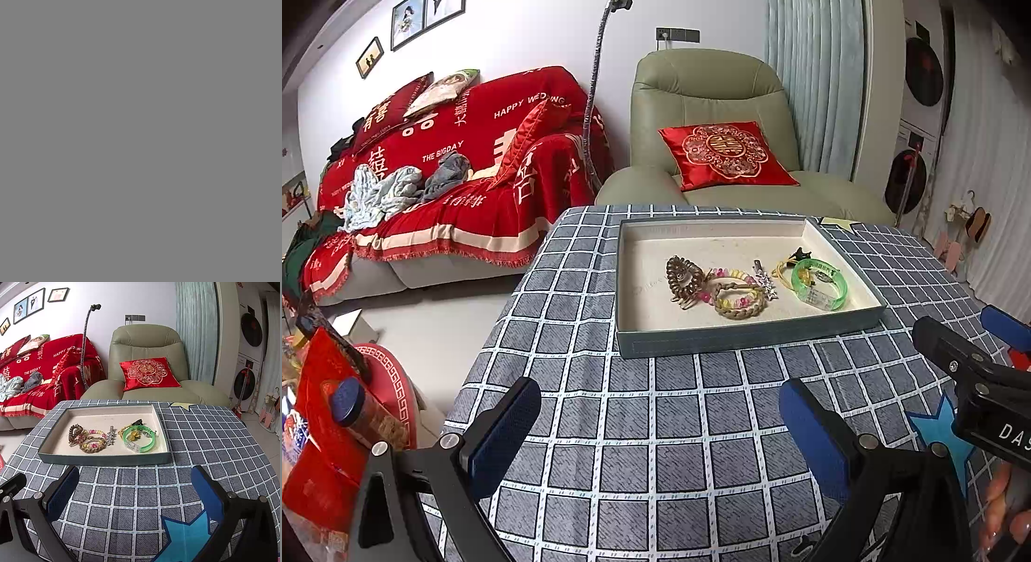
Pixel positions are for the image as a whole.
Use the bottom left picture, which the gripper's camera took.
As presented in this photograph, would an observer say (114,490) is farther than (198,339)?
No

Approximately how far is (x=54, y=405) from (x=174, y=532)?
101.4 centimetres

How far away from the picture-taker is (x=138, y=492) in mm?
207

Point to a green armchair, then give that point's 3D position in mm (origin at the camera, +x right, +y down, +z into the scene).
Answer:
(147, 350), at (75, -692, 1148)

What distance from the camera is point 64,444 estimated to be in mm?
297

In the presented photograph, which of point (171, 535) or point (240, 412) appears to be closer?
point (171, 535)

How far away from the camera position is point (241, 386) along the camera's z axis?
1.317m

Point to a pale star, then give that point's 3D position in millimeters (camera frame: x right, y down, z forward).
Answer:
(182,405), at (165, -66, 495)

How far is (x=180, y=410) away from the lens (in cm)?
46.4

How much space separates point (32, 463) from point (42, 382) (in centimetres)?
139.0

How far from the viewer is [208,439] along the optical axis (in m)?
0.329

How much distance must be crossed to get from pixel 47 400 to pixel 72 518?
3.373 ft

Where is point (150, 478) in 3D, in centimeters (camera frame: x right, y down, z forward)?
(2.0, 10.6, 23.5)

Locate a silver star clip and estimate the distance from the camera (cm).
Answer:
[110,436], 32.1 cm

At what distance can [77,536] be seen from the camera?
13.0 cm

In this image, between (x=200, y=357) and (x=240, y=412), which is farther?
(x=240, y=412)

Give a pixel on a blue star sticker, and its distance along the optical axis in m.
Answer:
[188,532], 0.142 m

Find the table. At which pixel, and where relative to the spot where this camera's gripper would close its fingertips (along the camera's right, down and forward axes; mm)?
[213, 437], offset (217, -3, 211)

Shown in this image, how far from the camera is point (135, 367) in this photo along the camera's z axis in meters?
0.994

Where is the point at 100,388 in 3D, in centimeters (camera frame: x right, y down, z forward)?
(-25.1, -22.4, 81.5)

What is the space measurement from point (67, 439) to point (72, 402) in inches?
9.82

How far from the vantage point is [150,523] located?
16.0cm

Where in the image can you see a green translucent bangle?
(140, 439)
